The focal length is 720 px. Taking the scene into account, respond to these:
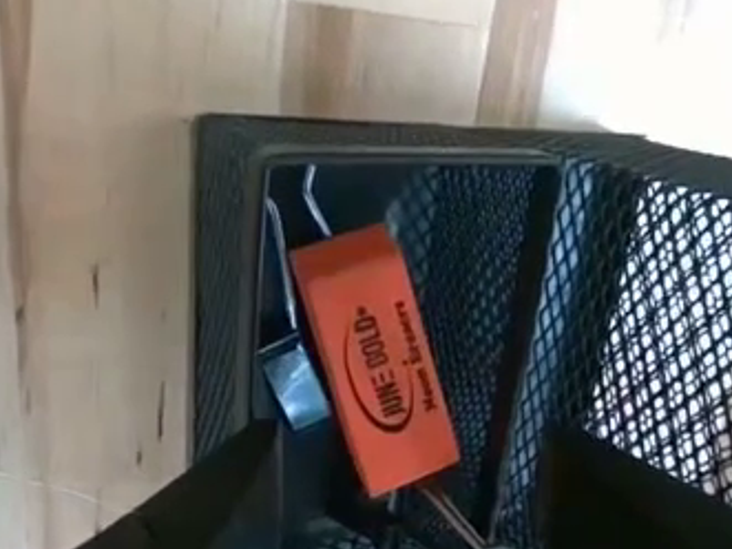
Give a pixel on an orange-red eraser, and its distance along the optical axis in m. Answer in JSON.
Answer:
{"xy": [374, 392], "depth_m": 0.140}

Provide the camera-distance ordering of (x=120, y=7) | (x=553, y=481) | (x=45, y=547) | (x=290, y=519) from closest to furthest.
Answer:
(x=553, y=481), (x=120, y=7), (x=45, y=547), (x=290, y=519)

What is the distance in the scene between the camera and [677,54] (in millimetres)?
172

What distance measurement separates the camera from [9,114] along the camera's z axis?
0.371 ft

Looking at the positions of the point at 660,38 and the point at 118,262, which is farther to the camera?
the point at 660,38

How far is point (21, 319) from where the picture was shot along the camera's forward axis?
0.406 feet

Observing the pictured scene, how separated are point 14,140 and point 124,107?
0.060 ft

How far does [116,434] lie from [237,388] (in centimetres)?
4.3

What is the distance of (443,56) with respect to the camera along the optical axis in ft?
0.474

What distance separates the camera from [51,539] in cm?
14.0

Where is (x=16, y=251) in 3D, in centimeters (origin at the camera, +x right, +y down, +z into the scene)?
(-5.9, -0.4, 12.0)

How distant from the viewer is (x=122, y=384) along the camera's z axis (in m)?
0.136

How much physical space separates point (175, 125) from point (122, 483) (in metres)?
0.073

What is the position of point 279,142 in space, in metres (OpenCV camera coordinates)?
(-0.012, -0.018, 0.102)

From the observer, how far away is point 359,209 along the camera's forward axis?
0.476ft

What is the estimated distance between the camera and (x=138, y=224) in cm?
12.8

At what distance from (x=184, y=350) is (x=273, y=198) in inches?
1.37

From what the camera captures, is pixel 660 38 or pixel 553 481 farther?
pixel 660 38
